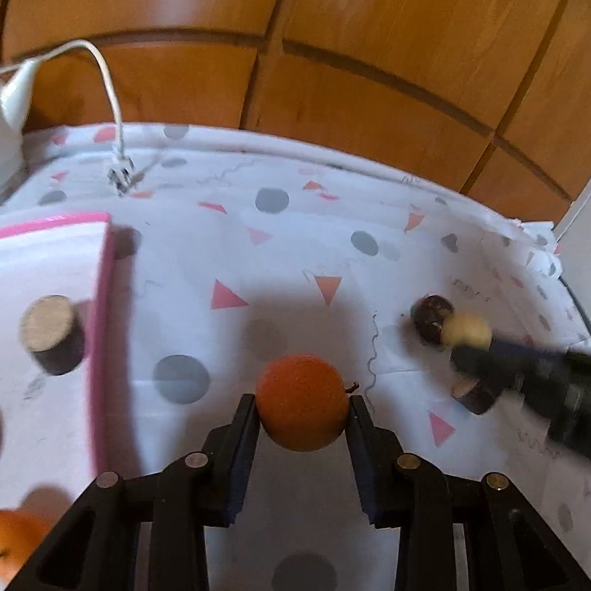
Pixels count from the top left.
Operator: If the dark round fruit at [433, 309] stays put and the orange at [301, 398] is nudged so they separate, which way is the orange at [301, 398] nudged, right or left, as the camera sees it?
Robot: left
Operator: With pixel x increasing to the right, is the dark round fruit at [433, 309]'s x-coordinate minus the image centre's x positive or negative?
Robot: positive
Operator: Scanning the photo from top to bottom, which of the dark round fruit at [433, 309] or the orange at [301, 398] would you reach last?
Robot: the orange
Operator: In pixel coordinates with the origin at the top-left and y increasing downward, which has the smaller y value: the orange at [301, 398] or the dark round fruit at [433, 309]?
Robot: the dark round fruit
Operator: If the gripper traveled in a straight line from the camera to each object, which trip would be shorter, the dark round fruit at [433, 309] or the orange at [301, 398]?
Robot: the orange
